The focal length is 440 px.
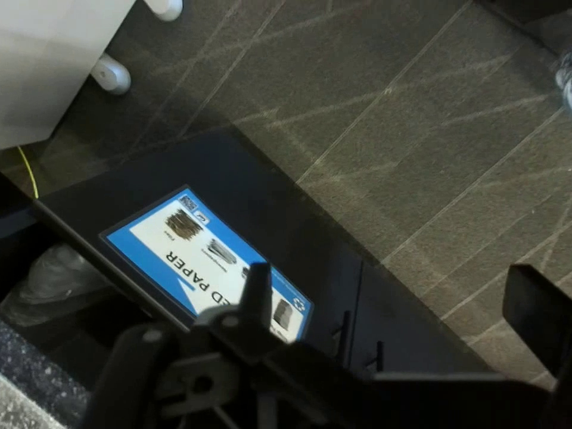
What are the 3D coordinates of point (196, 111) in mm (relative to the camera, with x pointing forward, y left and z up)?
(1119, 226, 260)

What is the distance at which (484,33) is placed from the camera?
910 millimetres

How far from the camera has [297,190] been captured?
1.090 metres

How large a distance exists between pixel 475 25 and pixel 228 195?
2.076 ft

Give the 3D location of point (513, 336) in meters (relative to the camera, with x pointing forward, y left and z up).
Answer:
(1.127, -0.602, -0.324)

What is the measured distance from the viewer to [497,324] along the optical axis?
1.128 m

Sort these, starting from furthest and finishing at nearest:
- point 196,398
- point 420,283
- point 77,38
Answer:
point 420,283 > point 77,38 > point 196,398

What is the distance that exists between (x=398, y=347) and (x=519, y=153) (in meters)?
0.523

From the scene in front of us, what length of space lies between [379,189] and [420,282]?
0.908 ft

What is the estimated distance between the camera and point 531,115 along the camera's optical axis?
0.942 metres

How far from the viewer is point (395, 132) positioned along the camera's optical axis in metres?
1.024

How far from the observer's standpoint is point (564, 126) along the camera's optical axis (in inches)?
36.74

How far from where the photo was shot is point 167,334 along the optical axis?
0.355 feet

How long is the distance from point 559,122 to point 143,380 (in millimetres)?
1078

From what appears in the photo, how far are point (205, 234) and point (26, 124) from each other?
26.76 inches

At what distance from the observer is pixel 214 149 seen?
35.13 inches

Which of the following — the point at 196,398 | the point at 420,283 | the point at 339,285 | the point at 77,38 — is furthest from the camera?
the point at 420,283

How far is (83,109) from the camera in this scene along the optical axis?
1181mm

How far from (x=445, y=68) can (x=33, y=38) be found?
2.749ft

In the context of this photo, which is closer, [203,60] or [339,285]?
[339,285]

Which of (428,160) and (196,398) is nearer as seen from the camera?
(196,398)

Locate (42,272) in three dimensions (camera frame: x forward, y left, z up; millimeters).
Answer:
(538, 291, -70)

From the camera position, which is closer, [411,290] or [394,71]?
[394,71]
